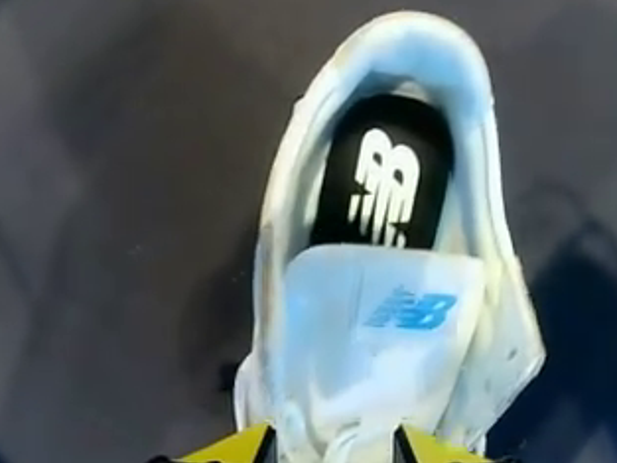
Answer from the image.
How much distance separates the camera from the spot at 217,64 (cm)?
23.6cm

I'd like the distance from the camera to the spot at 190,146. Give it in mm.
233mm

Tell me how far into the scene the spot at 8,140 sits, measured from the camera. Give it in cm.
23.6cm

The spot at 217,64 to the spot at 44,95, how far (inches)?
5.1in

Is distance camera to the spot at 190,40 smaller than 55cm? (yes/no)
yes

